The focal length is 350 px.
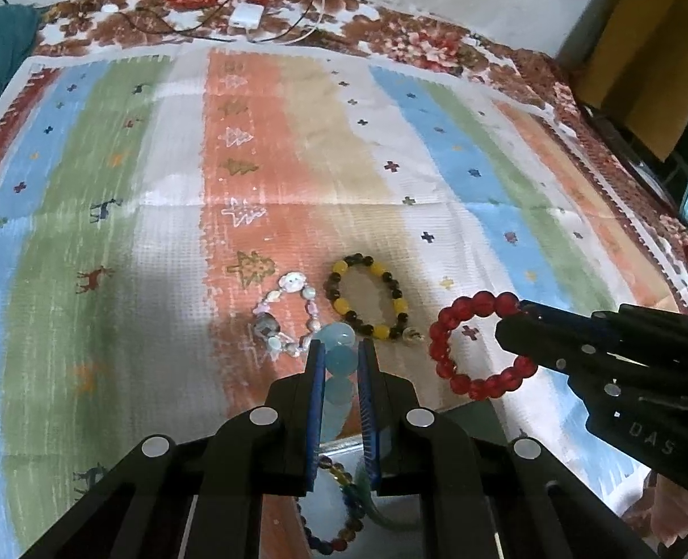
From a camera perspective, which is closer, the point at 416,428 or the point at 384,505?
the point at 416,428

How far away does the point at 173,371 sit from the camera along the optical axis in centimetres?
22.3

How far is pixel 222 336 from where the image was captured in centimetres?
25.1

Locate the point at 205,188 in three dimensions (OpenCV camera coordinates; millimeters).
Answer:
(-141, -91, 326)

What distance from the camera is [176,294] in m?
0.26

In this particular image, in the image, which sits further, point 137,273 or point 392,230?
point 392,230

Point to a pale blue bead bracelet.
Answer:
(339,369)

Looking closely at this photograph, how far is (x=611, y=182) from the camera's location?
73.8 cm

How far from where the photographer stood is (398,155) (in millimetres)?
453

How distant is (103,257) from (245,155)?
0.653 feet

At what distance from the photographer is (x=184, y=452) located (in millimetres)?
67

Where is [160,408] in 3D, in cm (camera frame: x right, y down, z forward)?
(-12.5, 9.0, 20.5)

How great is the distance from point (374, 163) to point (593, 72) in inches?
42.55

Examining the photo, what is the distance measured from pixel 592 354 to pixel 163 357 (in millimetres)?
259

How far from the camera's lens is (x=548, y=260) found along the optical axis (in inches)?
16.84

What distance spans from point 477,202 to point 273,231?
27.9cm

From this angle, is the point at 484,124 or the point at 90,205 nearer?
the point at 90,205

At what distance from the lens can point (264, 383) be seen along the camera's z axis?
24.0 cm
